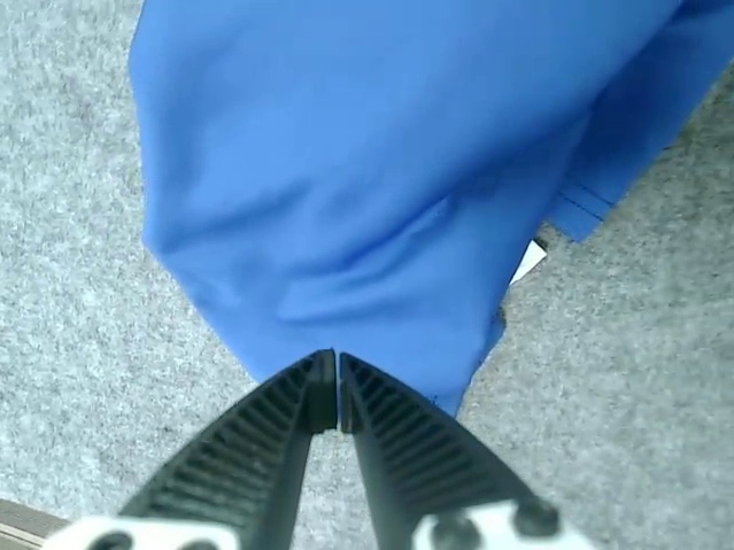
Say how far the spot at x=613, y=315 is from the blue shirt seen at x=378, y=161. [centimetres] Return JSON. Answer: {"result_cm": 12.2}
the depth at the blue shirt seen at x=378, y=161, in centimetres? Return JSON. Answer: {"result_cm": 17.8}
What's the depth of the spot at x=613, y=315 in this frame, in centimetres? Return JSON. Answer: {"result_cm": 21.9}
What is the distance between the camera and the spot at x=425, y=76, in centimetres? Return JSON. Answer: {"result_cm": 16.6}
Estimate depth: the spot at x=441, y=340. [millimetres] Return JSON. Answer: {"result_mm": 211}
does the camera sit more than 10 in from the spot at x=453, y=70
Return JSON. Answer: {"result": false}
